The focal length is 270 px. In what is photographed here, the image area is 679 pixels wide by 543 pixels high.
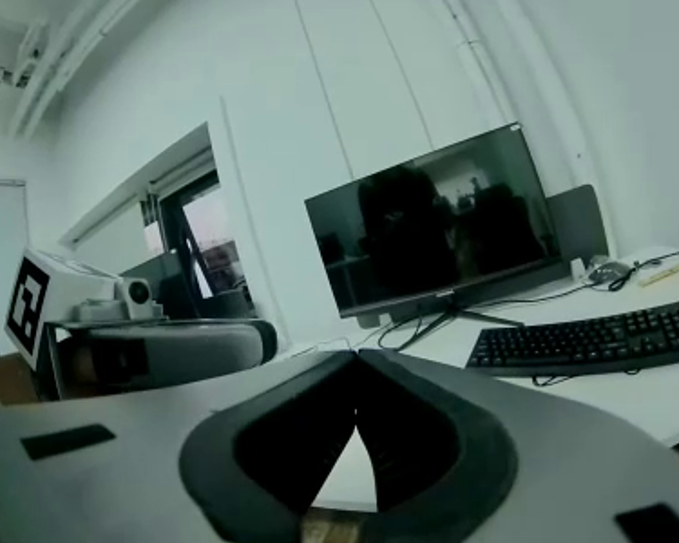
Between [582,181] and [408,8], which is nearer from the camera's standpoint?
[582,181]

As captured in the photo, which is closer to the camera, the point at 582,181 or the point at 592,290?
the point at 592,290

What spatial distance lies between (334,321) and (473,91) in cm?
99.3

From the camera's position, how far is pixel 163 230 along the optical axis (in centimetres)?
163.9

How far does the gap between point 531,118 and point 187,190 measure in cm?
180.8

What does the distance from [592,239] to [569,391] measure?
0.539 meters

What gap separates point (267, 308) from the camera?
1177mm

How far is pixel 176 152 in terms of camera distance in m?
1.294

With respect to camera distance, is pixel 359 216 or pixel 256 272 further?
pixel 256 272

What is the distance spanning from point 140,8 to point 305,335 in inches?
87.71

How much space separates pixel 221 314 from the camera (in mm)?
1147

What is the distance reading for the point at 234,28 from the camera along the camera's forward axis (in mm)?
971

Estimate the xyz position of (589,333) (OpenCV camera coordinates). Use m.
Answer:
(0.445, 0.133, 0.394)

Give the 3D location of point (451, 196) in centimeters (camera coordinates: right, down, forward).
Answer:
(28.3, -18.3, 63.8)

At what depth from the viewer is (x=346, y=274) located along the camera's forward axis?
0.796 m

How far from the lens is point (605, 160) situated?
23.91 inches

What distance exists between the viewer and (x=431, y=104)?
80.2 cm

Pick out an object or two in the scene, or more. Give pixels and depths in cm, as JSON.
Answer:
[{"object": "keyboard", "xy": [598, 339], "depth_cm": 36.8}]
